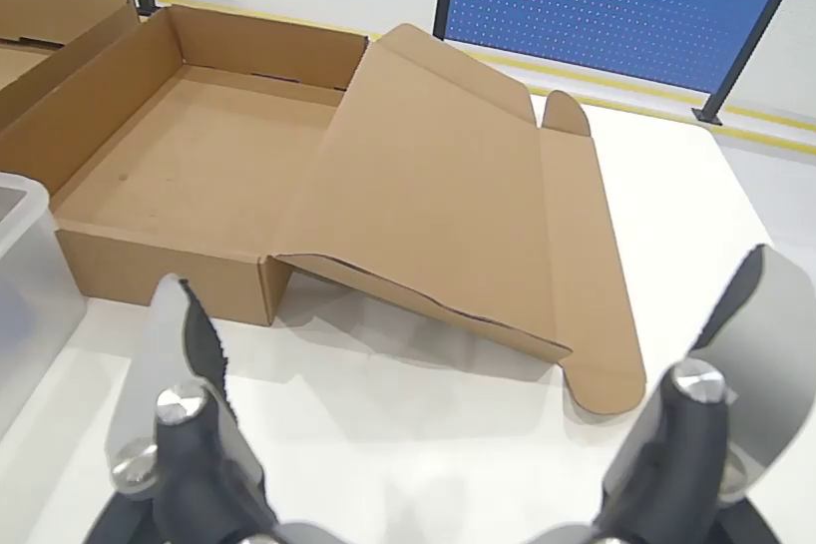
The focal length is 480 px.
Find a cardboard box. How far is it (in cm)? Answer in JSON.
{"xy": [226, 151], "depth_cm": 43.3}
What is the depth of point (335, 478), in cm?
26.3
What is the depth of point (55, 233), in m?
0.269
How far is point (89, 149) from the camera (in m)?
0.399
